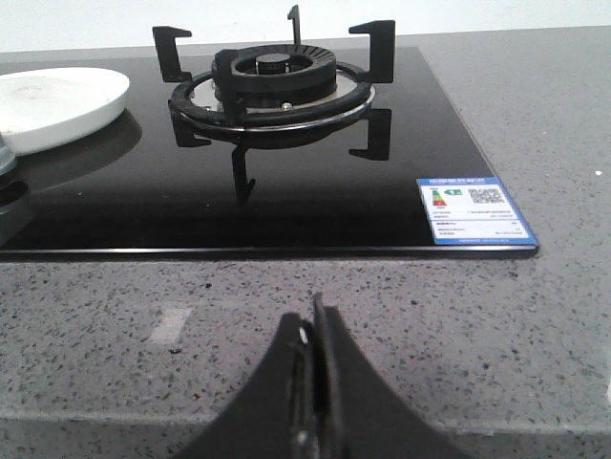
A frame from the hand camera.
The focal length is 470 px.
Behind the point at column 580, row 313, at a greater camera distance, sits the blue label at pixel column 474, row 207, by 6.0 cm.
The point at column 71, row 296 is at a depth of 21.4 cm.
The 3D distance between the point at column 318, row 243 and the blue label at pixel column 474, row 207 comes to 8.7 cm.
From where the picture was taken, the point at column 473, row 231 is about 23.2 cm away.
Along the camera's viewing axis, the point at column 318, row 243 is 23.1 cm out.
The camera sees the point at column 452, row 28 at a depth of 65.0 cm.
Out of the point at column 19, row 397 and the point at column 92, row 294, closest to the camera is the point at column 19, row 397.
